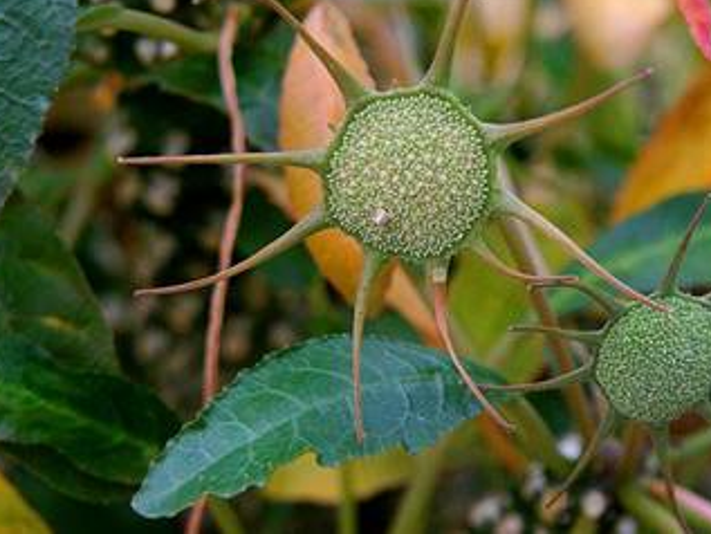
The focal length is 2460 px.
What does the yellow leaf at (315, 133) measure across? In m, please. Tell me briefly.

The yellow leaf at (315, 133): about 0.011 meters.

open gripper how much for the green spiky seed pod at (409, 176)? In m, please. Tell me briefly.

Just about 0.013 meters.

